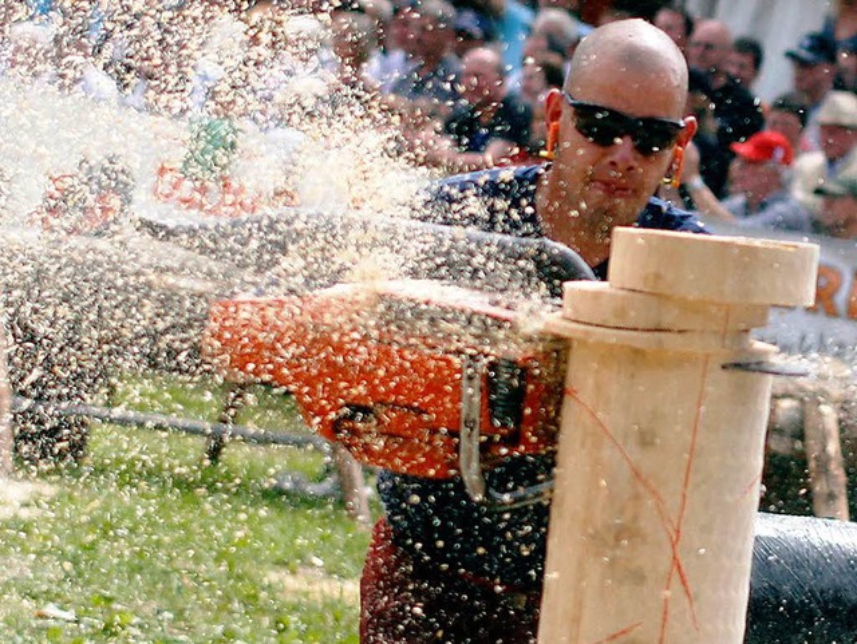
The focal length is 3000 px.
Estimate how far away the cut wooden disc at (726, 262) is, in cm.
377.5
